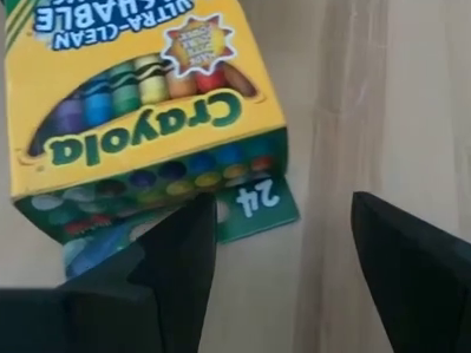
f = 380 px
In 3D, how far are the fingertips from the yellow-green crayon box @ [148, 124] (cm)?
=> 4.5 centimetres
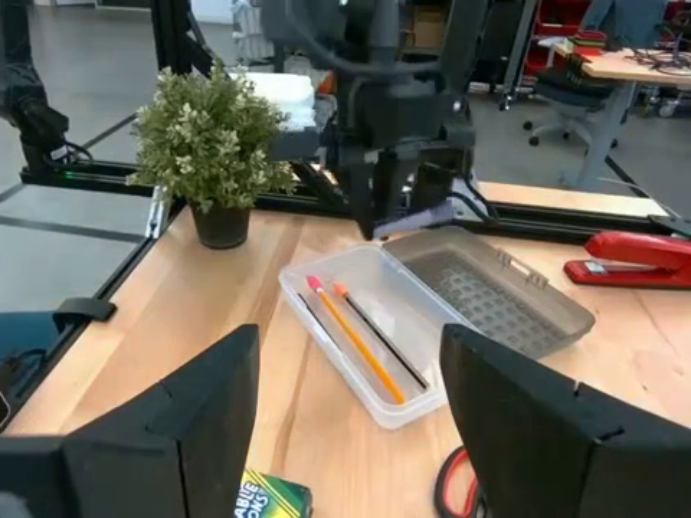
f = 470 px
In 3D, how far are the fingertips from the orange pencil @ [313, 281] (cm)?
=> 42.8 centimetres
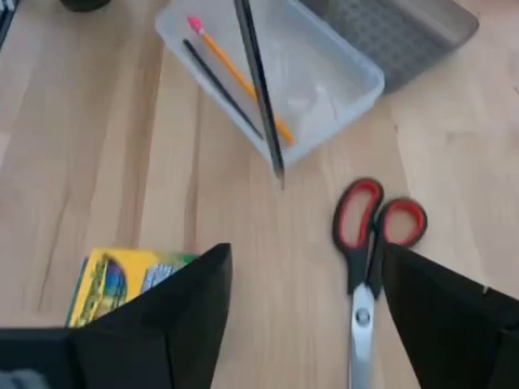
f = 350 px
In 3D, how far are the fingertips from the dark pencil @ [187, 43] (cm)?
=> 34.2 centimetres
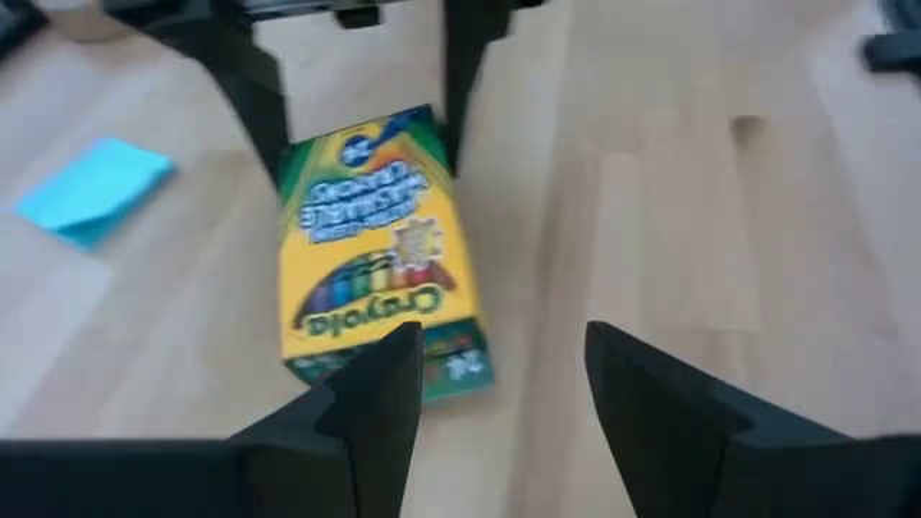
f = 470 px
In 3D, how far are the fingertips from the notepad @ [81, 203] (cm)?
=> 31.3 centimetres
